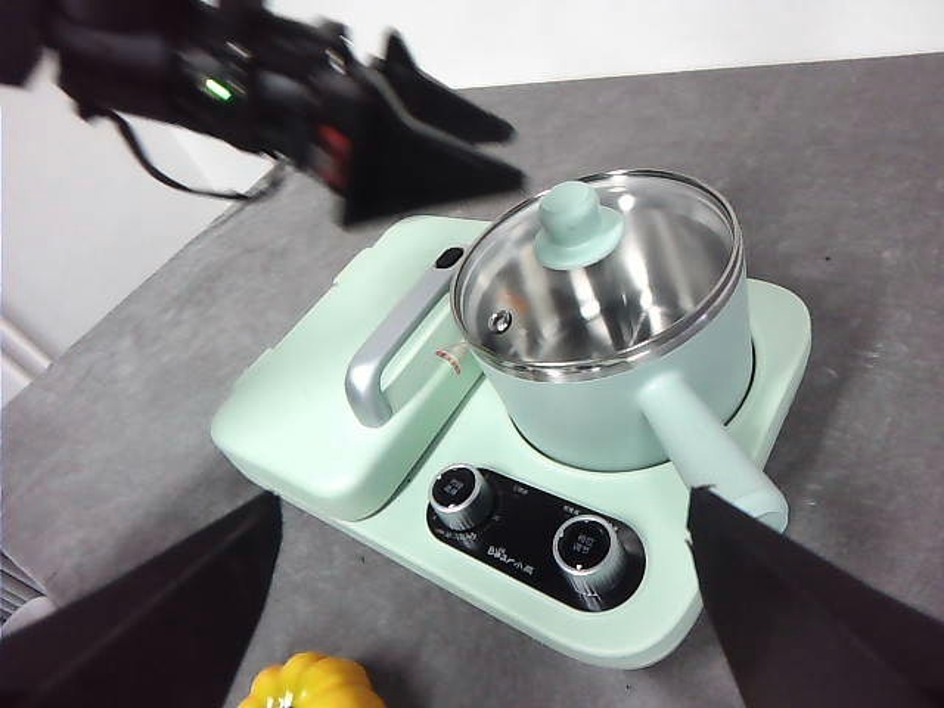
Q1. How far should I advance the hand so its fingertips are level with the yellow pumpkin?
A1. about 16.2 centimetres

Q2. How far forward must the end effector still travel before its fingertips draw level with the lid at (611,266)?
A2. about 23.2 centimetres

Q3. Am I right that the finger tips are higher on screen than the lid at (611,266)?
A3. no

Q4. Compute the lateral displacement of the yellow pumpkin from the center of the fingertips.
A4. 9.0 centimetres left

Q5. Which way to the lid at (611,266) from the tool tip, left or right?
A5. right

